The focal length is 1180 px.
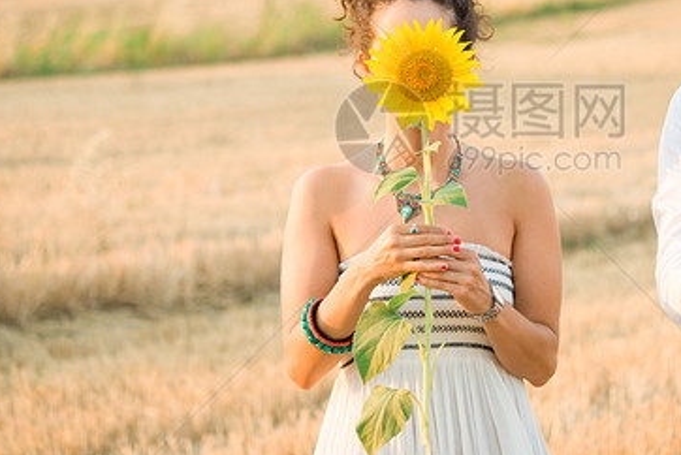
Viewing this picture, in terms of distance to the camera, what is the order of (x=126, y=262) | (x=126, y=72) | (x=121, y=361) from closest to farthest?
(x=121, y=361) < (x=126, y=262) < (x=126, y=72)

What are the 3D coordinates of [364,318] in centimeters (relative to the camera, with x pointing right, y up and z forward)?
(5, -19, 250)

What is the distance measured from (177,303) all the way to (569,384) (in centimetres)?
380

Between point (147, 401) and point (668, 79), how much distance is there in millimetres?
11897

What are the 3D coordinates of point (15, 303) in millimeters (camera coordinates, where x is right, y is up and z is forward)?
(-2291, -527, 8853)

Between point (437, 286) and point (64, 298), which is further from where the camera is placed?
point (64, 298)

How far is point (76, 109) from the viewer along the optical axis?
1608 centimetres

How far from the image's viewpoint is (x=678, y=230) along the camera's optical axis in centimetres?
269

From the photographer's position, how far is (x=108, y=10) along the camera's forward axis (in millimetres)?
22554

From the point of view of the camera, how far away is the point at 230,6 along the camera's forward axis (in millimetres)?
23440

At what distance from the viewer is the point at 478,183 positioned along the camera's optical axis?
285cm

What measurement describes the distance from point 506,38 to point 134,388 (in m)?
15.8

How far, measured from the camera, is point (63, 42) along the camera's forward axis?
20493 mm

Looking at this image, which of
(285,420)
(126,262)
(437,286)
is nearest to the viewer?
(437,286)

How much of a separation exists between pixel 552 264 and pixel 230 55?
1944 centimetres

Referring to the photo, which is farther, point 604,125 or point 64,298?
point 604,125

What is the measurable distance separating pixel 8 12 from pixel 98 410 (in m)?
16.2

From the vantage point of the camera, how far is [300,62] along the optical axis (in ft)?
69.2

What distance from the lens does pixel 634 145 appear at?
527 inches

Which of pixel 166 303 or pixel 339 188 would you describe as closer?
pixel 339 188

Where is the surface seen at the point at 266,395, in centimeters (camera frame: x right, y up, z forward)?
(-42, -96, 702)

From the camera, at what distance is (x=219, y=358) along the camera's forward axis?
26.4 ft

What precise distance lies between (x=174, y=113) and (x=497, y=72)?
17.5 ft
